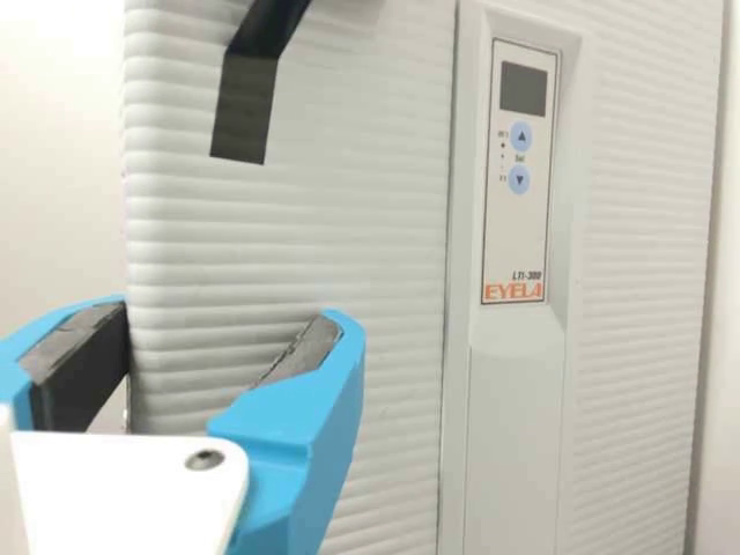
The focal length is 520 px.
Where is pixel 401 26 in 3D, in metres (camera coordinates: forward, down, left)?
(0.158, -0.076, -0.010)

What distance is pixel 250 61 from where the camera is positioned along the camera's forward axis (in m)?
0.139

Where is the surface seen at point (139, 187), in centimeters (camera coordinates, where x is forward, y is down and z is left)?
(12.9, -2.2, 5.7)

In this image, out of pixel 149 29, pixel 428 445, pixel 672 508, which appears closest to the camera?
pixel 149 29

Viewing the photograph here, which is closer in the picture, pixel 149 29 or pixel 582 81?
pixel 149 29

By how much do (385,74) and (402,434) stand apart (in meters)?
0.115

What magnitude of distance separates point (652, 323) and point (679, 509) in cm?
9.9

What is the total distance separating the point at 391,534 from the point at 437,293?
83mm

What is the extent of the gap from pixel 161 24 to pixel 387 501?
155mm

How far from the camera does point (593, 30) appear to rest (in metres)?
0.188

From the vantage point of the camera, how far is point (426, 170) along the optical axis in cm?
16.7

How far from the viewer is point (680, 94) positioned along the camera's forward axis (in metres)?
0.216

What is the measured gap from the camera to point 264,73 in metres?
0.141

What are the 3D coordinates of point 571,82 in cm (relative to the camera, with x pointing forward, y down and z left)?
(18.7, -6.9, -7.2)

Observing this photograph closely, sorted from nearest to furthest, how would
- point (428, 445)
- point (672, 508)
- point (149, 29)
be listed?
point (149, 29) < point (428, 445) < point (672, 508)

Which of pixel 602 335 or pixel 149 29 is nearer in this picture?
pixel 149 29

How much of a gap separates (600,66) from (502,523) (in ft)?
0.562

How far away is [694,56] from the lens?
0.217 m

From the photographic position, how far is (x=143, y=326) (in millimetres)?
122

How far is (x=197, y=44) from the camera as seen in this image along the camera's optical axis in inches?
5.23

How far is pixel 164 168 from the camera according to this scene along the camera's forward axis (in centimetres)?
13.1

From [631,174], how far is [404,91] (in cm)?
10.4

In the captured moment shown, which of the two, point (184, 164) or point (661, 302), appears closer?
point (184, 164)
